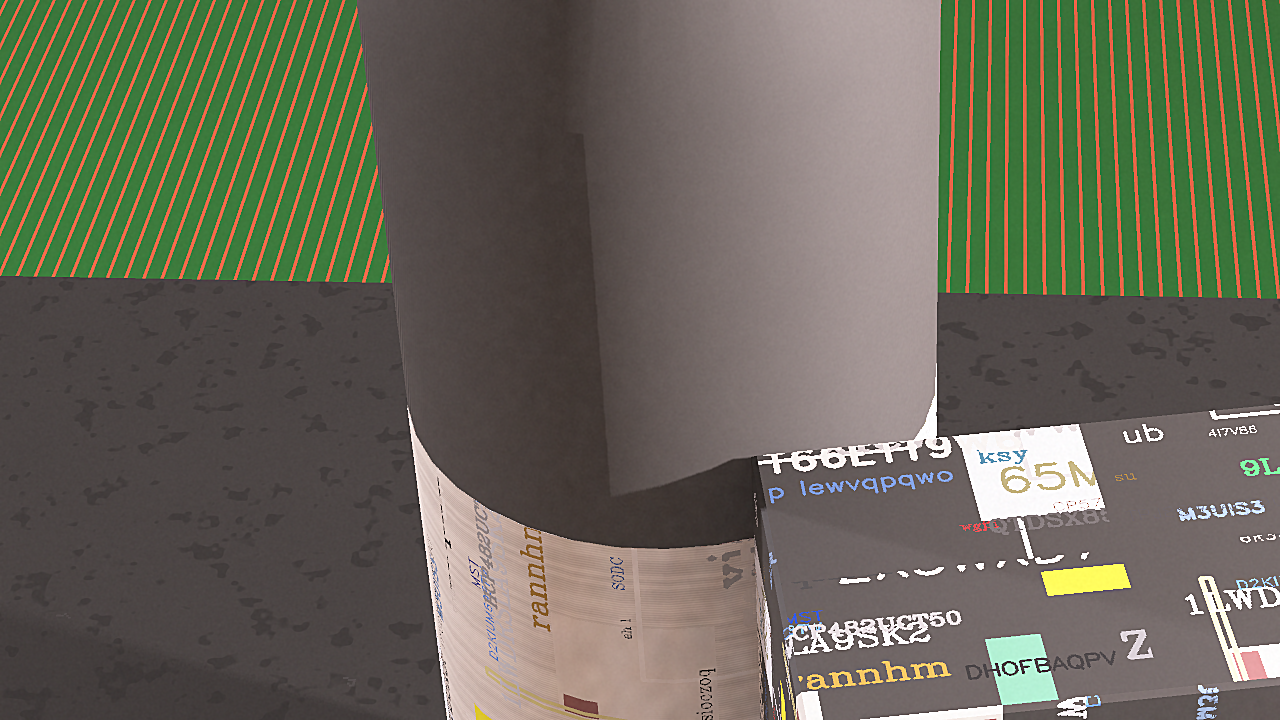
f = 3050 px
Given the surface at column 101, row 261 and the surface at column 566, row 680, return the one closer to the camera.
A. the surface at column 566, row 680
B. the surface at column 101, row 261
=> A. the surface at column 566, row 680
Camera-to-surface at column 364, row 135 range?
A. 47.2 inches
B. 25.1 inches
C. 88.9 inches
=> C. 88.9 inches
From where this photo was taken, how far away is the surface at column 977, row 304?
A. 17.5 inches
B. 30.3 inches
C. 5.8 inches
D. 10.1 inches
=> B. 30.3 inches
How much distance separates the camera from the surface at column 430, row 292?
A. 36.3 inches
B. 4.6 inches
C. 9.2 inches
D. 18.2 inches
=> D. 18.2 inches
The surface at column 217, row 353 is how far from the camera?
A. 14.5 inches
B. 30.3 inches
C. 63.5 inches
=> B. 30.3 inches
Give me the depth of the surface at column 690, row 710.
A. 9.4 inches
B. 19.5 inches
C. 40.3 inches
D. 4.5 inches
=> B. 19.5 inches
